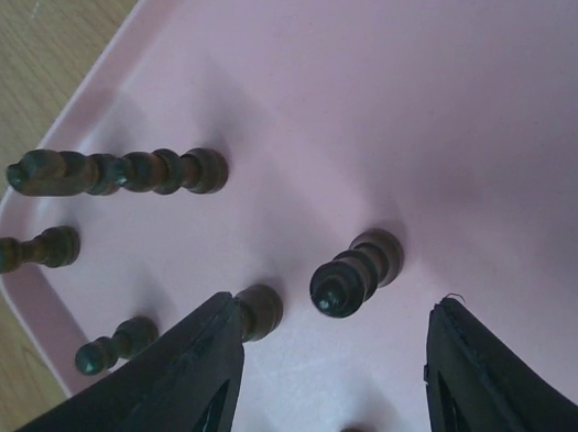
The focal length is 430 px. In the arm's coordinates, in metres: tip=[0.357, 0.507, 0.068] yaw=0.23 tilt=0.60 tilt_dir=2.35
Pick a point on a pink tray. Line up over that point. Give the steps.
Pink tray: at (455, 77)
Going straight down, the gripper lands at: (338, 320)
Offset right in the picture ≈ 0.021 m
Offset up in the picture ≈ 0.064 m
Picture right, in the arm's axes = (cos(yaw), sin(yaw)) = (cos(0.23), sin(0.23)) = (0.974, 0.228)
Picture up, in the arm's axes = (-sin(yaw), cos(yaw)) = (-0.228, 0.974)
Move = offset right × picture right + offset up × picture up = 0.021 × (0.974, 0.228) + 0.064 × (-0.228, 0.974) = (0.006, 0.067) m
Goal = tip + move = (0.357, 0.507) + (0.006, 0.067) = (0.363, 0.574) m
Length of the move = √(0.006² + 0.067²) = 0.067 m
Already lined up (within 0.02 m)? 0.067 ≥ 0.02, so no
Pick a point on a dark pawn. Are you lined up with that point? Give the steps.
Dark pawn: at (345, 283)
Going straight down, the gripper lands at: (338, 320)
Offset right in the picture ≈ 0.001 m
Offset up in the picture ≈ 0.009 m
Picture right, in the arm's axes = (cos(yaw), sin(yaw)) = (cos(0.23), sin(0.23)) = (0.974, 0.228)
Picture up, in the arm's axes = (-sin(yaw), cos(yaw)) = (-0.228, 0.974)
Move = offset right × picture right + offset up × picture up = 0.001 × (0.974, 0.228) + 0.009 × (-0.228, 0.974) = (-0.001, 0.009) m
Goal = tip + move = (0.357, 0.507) + (-0.001, 0.009) = (0.356, 0.516) m
Length of the move = √((-0.001)² + 0.009²) = 0.009 m
Lined up (within 0.02 m)? 0.009 < 0.02, so yes
